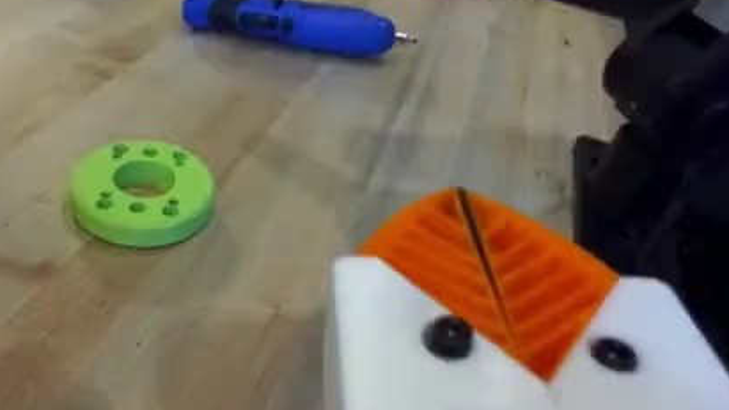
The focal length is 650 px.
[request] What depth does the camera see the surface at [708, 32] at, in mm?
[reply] 430 millimeters
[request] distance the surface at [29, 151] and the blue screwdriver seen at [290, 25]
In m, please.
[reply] 0.276 meters
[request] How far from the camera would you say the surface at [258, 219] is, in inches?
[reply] 16.5 inches
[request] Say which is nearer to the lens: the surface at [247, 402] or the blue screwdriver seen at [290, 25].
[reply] The surface at [247, 402]
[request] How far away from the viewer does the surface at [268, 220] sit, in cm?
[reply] 42.0 centimeters
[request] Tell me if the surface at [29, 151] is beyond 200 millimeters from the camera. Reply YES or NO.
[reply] YES
